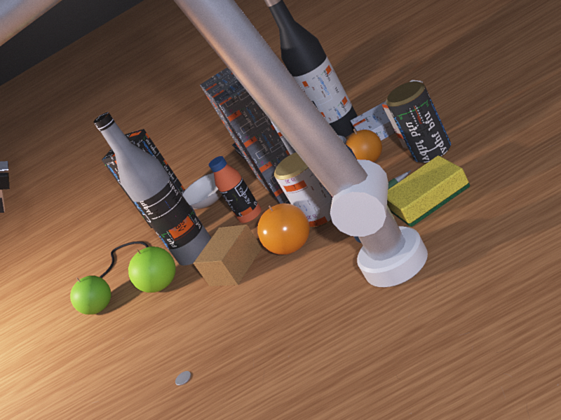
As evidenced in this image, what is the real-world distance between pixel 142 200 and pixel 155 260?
10.4 cm

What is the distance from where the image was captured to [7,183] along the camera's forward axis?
110.1 centimetres

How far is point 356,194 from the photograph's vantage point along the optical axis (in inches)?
38.56

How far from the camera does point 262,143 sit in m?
1.322

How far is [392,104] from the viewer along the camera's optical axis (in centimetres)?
121.4

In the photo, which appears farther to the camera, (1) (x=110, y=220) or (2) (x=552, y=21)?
(1) (x=110, y=220)

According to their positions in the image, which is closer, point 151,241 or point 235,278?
point 235,278

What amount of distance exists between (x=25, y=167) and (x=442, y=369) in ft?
5.963

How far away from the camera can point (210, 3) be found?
87.6 cm

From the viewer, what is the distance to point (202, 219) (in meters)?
1.502

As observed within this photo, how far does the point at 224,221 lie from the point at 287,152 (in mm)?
199

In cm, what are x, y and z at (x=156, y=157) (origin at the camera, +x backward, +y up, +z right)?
(-154.5, 10.6, -24.7)

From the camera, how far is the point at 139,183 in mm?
1295

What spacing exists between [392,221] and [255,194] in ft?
1.593

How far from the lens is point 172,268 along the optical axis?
1.338 metres

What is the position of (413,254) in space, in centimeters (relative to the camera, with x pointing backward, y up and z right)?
(-103.5, -6.0, 17.8)

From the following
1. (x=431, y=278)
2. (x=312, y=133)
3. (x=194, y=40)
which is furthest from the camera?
(x=194, y=40)
